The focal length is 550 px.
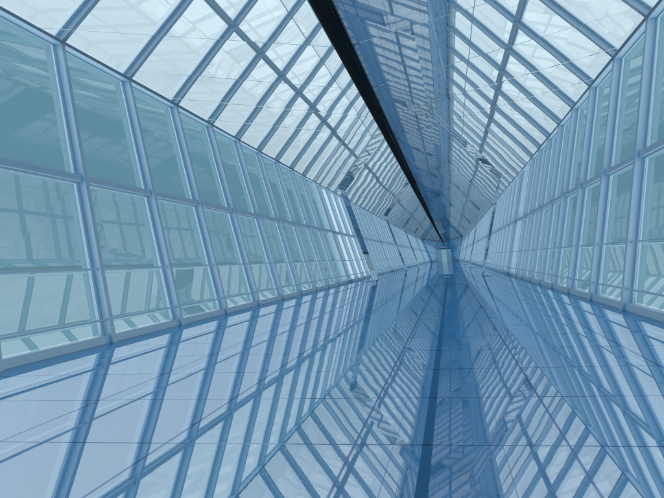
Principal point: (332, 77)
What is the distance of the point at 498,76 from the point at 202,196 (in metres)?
27.0

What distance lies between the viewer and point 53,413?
12.0 feet

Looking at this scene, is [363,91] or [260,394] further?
[363,91]

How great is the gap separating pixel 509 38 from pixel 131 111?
703cm

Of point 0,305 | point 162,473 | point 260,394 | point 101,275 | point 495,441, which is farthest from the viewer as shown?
point 0,305

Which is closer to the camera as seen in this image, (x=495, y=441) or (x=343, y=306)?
(x=495, y=441)

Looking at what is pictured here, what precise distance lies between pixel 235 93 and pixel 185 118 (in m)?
30.1

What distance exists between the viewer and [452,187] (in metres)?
25.1

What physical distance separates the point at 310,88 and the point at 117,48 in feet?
10.5

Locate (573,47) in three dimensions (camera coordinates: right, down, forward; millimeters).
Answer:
(4257, -545, 9677)

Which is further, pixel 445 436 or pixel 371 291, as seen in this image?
pixel 371 291

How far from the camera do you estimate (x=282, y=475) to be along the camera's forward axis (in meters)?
2.36

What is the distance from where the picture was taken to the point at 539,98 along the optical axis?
12703 mm

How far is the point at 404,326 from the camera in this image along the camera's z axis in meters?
7.37

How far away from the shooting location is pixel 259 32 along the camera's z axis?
713 cm

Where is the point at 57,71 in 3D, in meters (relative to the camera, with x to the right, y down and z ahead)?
(-4.36, -0.11, 8.71)

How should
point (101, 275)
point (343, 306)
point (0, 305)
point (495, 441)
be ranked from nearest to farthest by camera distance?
point (495, 441) < point (101, 275) < point (343, 306) < point (0, 305)

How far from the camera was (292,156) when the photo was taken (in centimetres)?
1822

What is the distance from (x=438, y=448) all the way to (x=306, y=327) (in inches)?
220

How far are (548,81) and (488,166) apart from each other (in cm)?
1054

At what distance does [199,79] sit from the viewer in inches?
393

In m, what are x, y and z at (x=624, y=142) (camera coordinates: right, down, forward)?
(13.51, 3.00, 25.33)

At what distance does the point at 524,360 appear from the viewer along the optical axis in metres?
4.63
